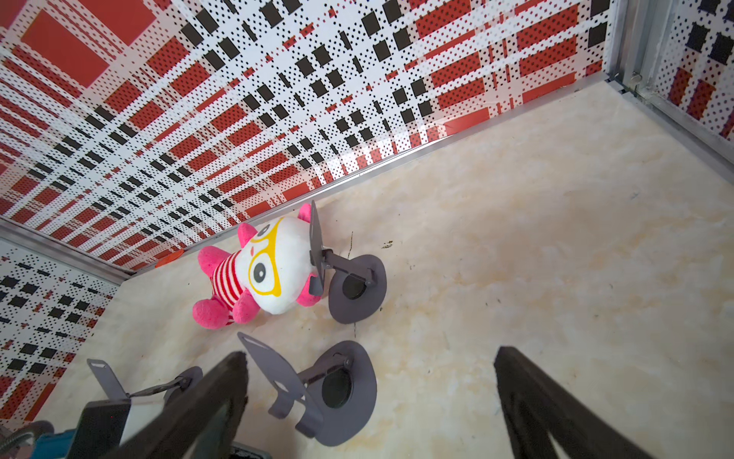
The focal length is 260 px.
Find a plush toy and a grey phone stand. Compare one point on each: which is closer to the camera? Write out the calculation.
Plush toy: at (261, 276), depth: about 30.7 cm
Grey phone stand: at (335, 388), depth: about 25.8 cm
Compare the depths: 25.8 < 30.7
Closer: grey phone stand
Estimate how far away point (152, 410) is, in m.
0.193
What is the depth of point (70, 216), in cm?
59.8
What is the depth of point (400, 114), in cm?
42.8
